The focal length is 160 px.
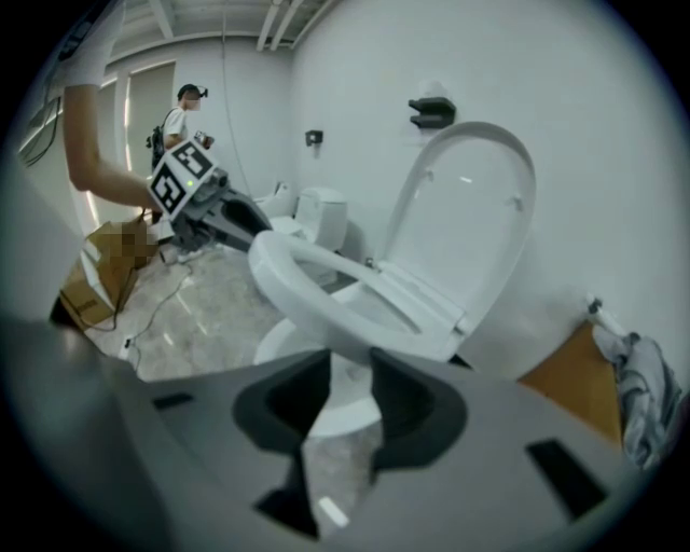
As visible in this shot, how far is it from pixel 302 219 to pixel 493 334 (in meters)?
1.224

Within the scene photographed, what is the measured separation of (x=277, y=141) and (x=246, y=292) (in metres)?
2.011

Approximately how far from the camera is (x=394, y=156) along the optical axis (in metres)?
0.709

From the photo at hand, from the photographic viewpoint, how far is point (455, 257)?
1.335ft

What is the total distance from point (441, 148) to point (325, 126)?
123.3 centimetres

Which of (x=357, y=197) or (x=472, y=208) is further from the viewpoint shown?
(x=357, y=197)

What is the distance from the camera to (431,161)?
39.8 centimetres

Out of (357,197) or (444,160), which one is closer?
(444,160)

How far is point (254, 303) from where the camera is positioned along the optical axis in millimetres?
968

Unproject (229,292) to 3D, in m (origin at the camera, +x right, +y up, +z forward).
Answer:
(-0.871, -0.157, 1.005)

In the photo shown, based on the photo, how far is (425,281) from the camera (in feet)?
1.608

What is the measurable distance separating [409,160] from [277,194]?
138.0 cm

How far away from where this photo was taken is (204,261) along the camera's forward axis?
1248mm

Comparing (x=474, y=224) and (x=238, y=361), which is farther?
(x=238, y=361)

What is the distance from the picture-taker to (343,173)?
109.0 cm

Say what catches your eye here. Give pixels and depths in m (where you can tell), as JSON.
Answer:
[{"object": "seat", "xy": [313, 286]}, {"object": "lid", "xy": [464, 216], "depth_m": 0.372}]

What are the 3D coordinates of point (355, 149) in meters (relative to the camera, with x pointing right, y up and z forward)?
(0.035, 0.795, 0.910)

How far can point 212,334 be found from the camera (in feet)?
2.408
